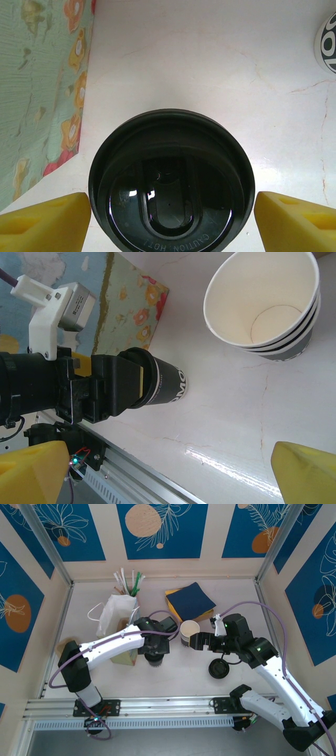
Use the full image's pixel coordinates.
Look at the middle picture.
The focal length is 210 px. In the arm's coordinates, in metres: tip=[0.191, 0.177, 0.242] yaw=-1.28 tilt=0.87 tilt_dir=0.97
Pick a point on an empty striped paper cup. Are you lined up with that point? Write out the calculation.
Empty striped paper cup: pixel (268, 305)
Where the gripper would land if it went straight down: (271, 427)
Error right in the image ~ 0.017 m
Error up in the image ~ 0.146 m
Image right, in the arm's axes = (cos(yaw), sin(yaw)) = (cos(-1.28), sin(-1.28)) = (0.287, -0.958)
Image up, in the arm's axes = (-sin(yaw), cos(yaw)) = (0.958, 0.287)
Move = error right * image right + error up * image up = 0.017 * (0.287, -0.958) + 0.146 * (0.958, 0.287) = (0.145, 0.026) m
Goal = tip + move = (0.191, 0.177) + (0.145, 0.026) = (0.336, 0.203) m
Distance to move = sqrt(0.145**2 + 0.026**2) = 0.147 m
Lined up (within 0.02 m)? 0.147 >= 0.02, so no
